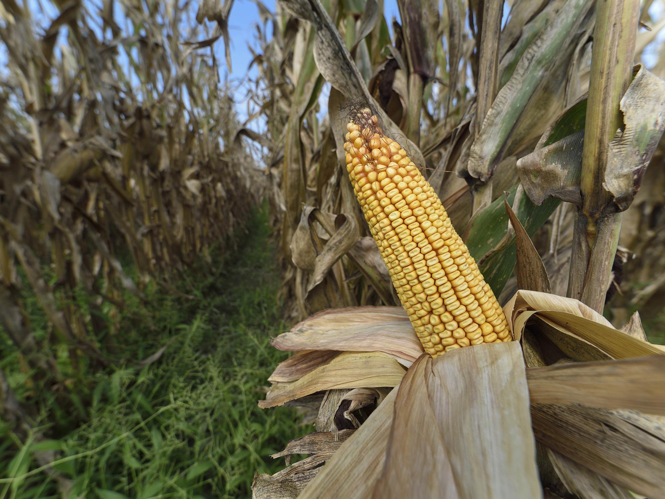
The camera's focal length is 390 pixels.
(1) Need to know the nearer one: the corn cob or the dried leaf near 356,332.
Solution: The corn cob
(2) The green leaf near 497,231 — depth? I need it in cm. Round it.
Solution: Approx. 30 centimeters
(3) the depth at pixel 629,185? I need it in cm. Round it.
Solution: Approx. 22 centimeters
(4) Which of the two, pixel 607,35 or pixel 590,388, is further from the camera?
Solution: Pixel 607,35
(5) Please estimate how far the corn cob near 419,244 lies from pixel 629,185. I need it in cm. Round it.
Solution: Approx. 12 centimeters
